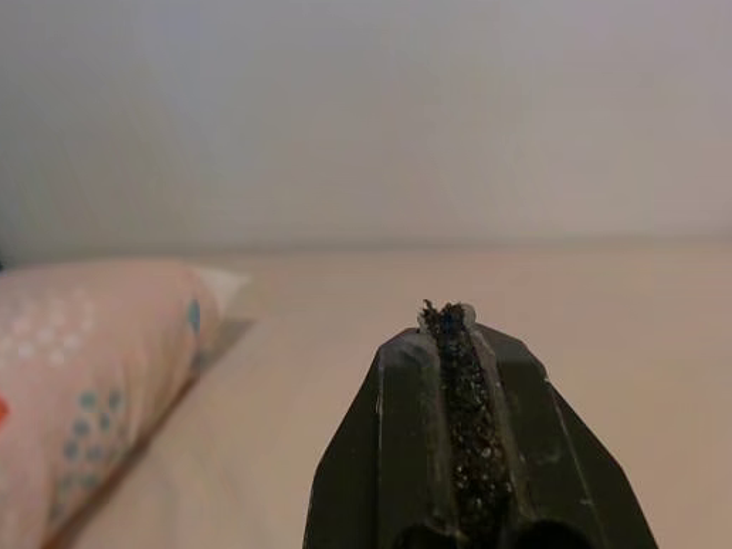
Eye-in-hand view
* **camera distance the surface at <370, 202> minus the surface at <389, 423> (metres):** 0.814
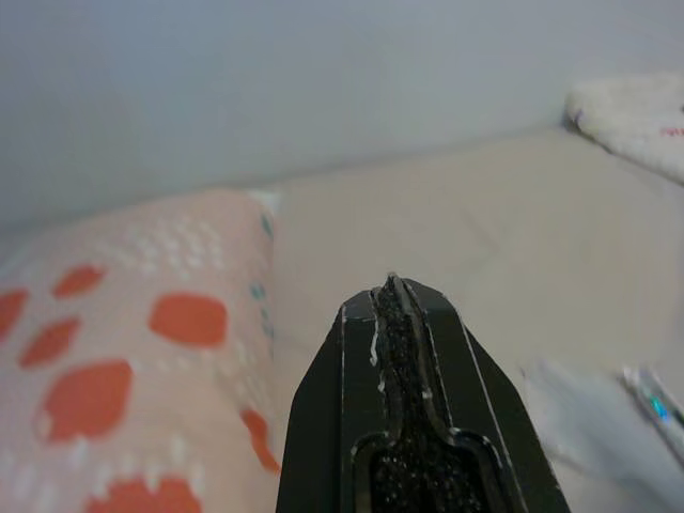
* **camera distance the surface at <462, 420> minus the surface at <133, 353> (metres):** -0.249
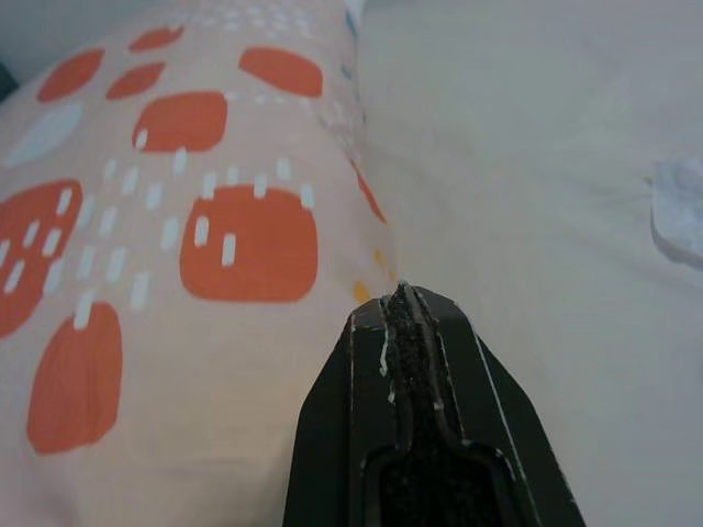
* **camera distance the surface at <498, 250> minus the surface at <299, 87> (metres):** 0.070
